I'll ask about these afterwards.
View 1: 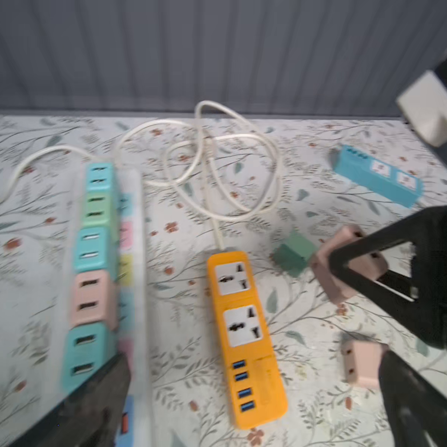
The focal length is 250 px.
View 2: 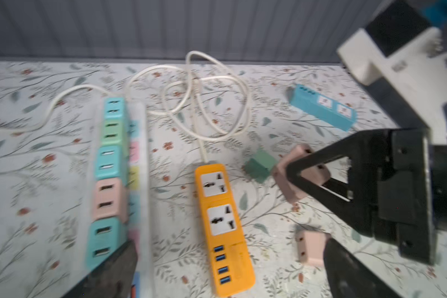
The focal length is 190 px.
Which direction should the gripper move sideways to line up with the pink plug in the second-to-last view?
right

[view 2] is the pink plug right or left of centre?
right

